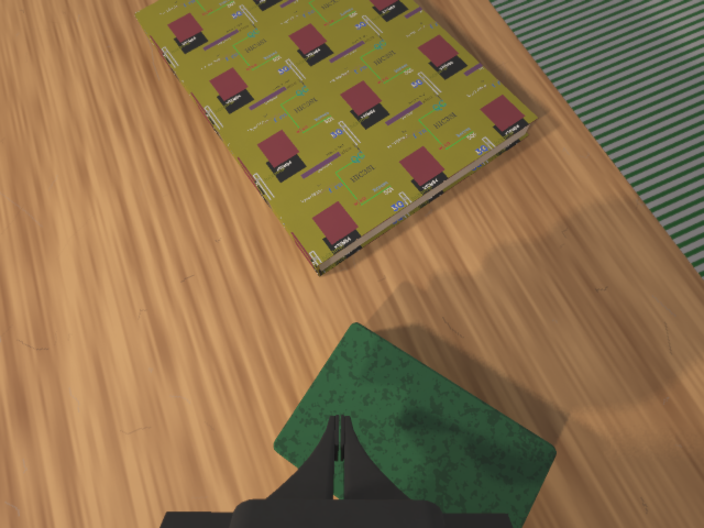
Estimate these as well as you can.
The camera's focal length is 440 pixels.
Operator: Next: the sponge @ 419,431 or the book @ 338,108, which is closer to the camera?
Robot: The sponge.
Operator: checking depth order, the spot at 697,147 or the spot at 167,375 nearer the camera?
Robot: The spot at 167,375.
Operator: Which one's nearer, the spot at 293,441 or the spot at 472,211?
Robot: The spot at 293,441.
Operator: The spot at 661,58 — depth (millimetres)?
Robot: 1231 mm.
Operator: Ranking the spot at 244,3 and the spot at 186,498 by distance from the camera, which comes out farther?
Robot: The spot at 244,3.
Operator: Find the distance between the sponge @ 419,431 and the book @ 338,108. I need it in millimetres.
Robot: 181 mm.
